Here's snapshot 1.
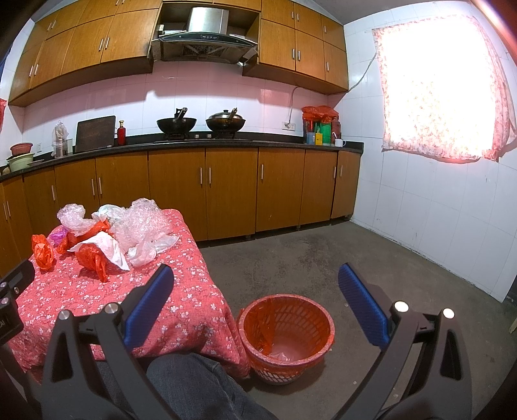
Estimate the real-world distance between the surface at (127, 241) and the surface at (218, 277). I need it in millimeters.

Around 794 mm, point to point.

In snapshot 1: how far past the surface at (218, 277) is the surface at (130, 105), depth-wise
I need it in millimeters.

Just about 194 mm.

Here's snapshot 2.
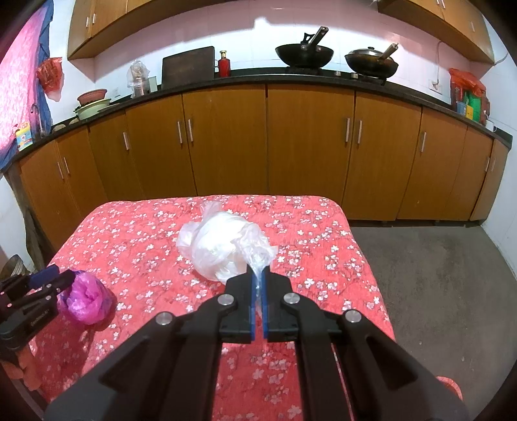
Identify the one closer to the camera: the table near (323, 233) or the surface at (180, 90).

Looks like the table near (323, 233).

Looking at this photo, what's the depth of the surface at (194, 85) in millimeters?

I'd estimate 715 mm.

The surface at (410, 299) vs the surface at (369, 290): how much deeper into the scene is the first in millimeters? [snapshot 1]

The surface at (410, 299) is farther by 746 mm.

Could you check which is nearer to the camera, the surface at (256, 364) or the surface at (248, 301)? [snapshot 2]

It's the surface at (248, 301).

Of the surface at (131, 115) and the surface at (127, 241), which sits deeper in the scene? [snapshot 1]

The surface at (131, 115), it's more distant.

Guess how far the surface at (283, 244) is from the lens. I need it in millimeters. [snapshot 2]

Roughly 266 mm from the viewpoint.

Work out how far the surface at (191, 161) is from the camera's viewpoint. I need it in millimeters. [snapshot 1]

I'd estimate 1201 mm.

